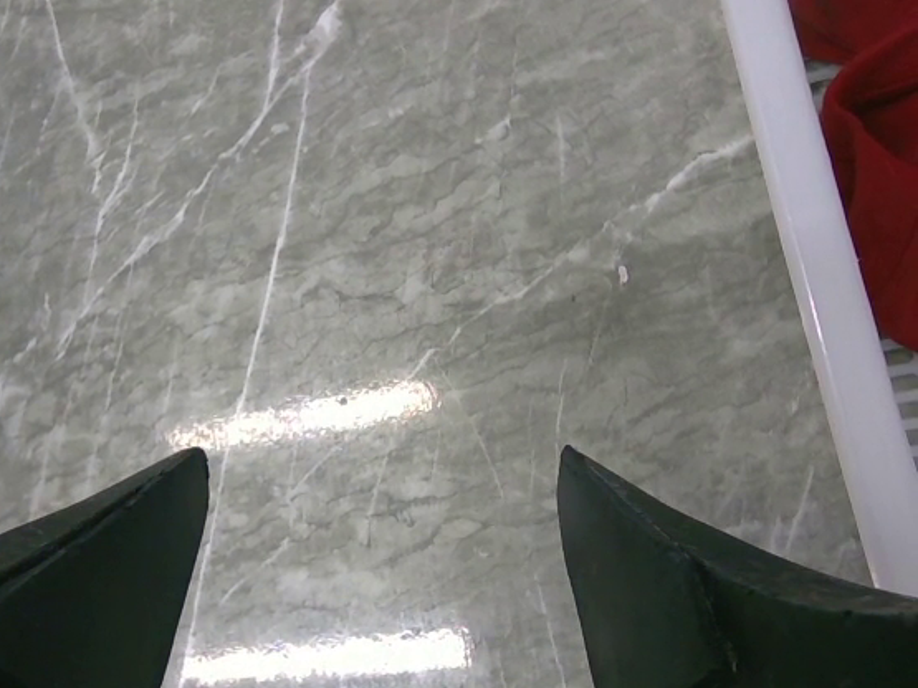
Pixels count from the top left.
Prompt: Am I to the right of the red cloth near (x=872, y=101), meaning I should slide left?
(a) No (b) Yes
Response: a

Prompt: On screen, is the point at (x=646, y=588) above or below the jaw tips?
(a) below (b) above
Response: a

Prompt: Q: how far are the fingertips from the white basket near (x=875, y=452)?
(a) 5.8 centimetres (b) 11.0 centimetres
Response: b

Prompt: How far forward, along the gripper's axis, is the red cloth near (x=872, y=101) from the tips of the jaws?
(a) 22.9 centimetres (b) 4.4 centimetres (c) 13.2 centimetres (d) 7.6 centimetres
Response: c

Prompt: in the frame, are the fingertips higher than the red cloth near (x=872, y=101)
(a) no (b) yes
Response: a

